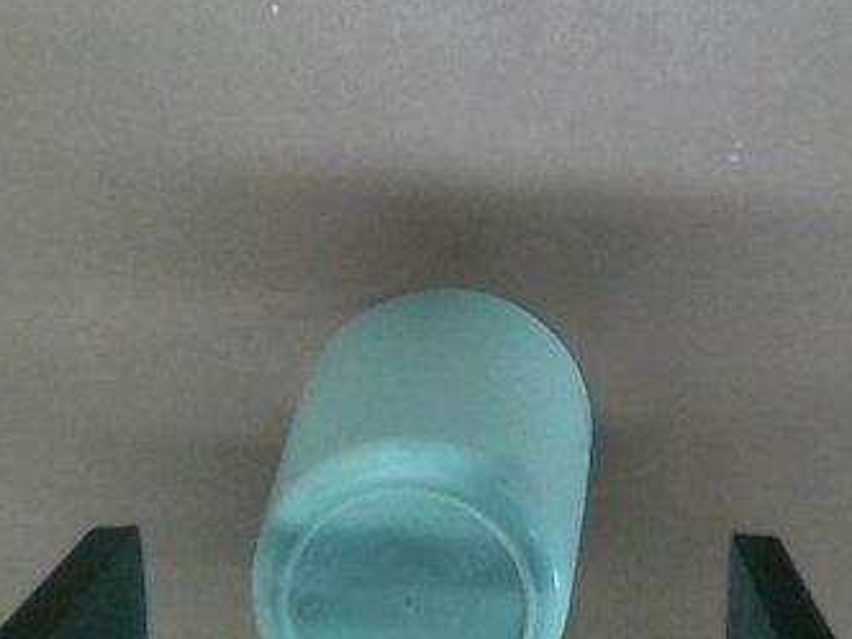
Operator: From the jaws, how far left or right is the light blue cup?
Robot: Left 0.5 cm.
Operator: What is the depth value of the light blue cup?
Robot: Roughly 16.7 cm.
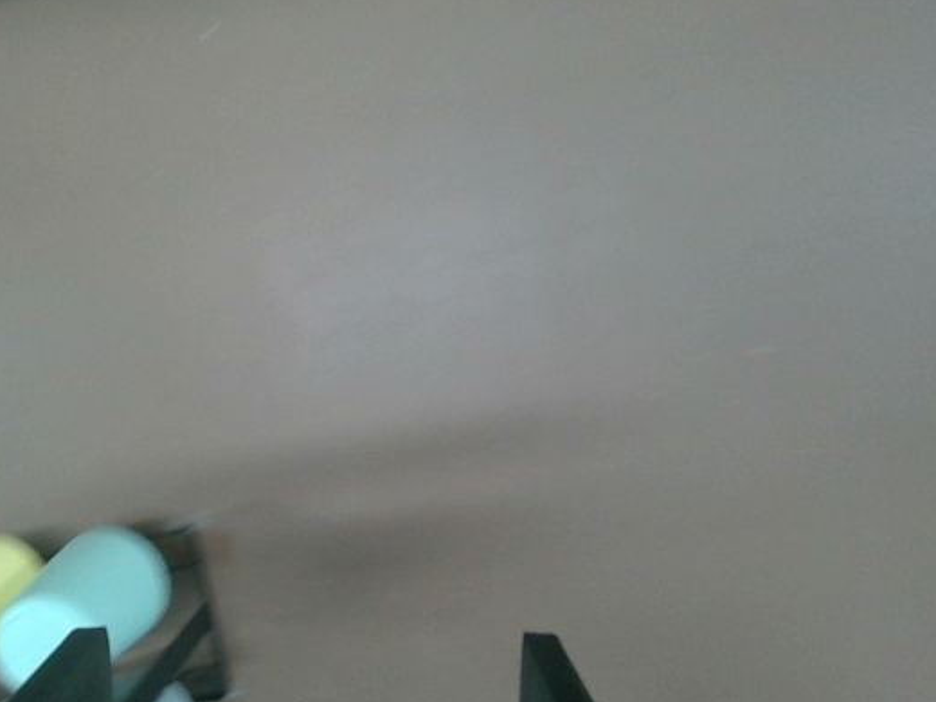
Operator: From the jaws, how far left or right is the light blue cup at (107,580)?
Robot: Left 14.0 cm.
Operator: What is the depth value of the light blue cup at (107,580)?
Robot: Roughly 40.4 cm.
